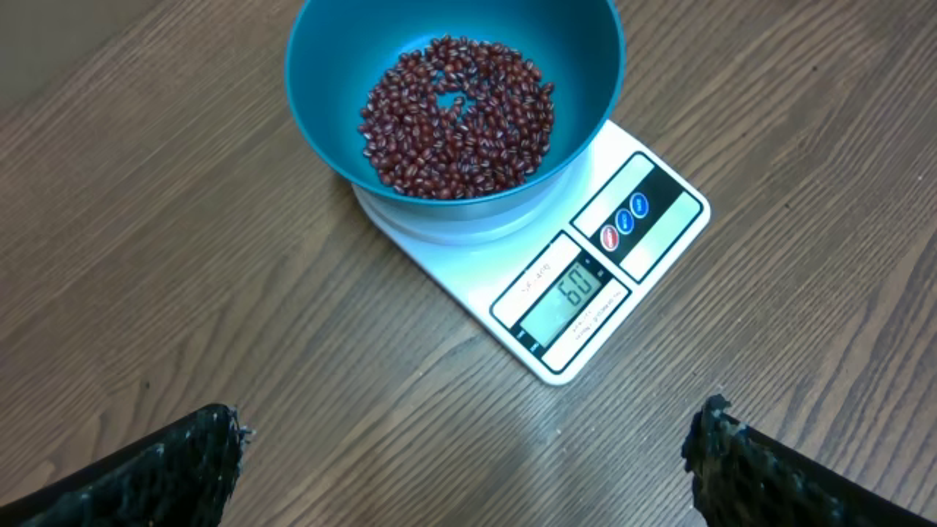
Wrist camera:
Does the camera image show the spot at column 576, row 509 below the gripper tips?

yes

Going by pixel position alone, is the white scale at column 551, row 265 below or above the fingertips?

above

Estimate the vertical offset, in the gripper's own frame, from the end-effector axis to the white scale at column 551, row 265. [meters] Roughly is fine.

down 0.05

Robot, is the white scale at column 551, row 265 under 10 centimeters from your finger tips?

no

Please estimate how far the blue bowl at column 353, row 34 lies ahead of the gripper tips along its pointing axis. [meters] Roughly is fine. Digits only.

0.24

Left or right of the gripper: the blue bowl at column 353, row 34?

left

